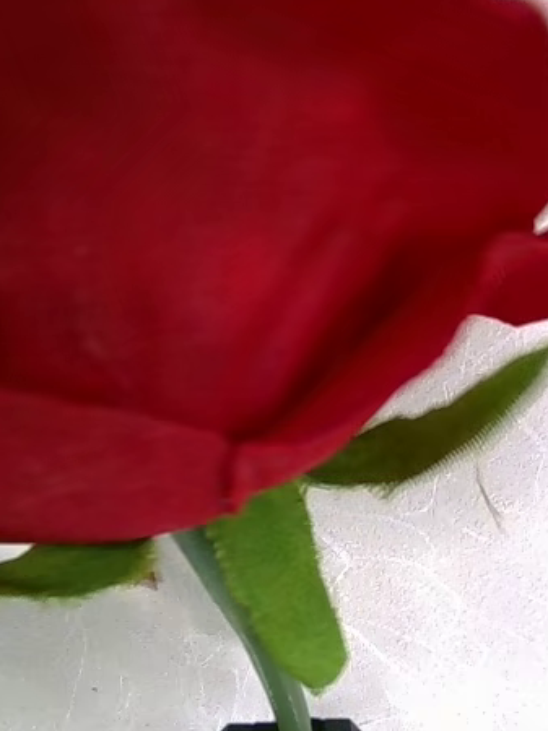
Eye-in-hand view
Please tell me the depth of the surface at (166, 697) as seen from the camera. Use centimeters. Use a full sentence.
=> The surface at (166, 697) appears at a camera distance of 11.7 cm.
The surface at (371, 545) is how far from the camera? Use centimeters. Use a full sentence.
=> The surface at (371, 545) is at a depth of 10.6 cm.
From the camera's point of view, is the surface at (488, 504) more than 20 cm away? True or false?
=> False
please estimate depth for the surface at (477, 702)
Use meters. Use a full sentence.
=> Relative to the camera, the surface at (477, 702) sits at a depth of 0.113 m.
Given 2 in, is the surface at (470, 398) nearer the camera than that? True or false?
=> False
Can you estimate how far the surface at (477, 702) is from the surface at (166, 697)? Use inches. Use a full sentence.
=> A string stretched from the surface at (166, 697) to the surface at (477, 702) would measure 2.3 in.
